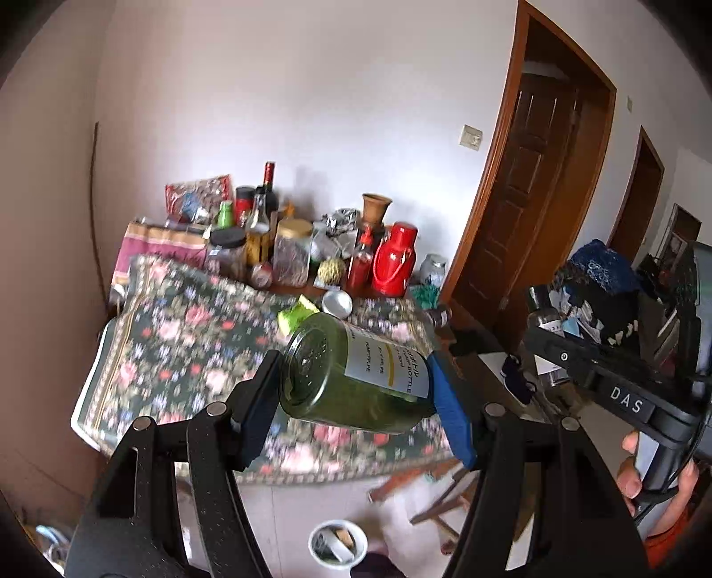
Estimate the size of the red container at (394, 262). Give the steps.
Physical size ≈ 19.3 cm
Edge pixels: (383, 294), (407, 223)
Size in the image = √((407 - 383)² + (294 - 223)²) = 75 px
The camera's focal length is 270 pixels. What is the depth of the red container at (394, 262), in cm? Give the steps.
Distance from the camera = focal length · physical size / size in the image = 270 · 19.3 / 75 = 69.5 cm
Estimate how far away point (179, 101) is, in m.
0.577
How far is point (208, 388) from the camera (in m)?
0.389
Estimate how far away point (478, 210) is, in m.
1.014
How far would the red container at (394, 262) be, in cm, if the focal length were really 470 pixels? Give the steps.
Distance from the camera = focal length · physical size / size in the image = 470 · 19.3 / 75 = 120.9 cm
